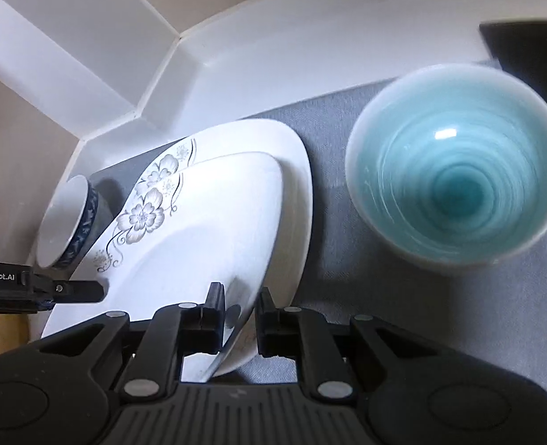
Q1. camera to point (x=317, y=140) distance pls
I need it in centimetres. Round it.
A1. 25 cm

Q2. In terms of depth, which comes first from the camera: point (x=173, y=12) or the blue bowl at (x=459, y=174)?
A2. the blue bowl at (x=459, y=174)

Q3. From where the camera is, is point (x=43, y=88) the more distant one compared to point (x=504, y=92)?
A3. yep

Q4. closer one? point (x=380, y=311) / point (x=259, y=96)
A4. point (x=380, y=311)

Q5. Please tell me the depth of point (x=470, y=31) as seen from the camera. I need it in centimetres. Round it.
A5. 22 cm

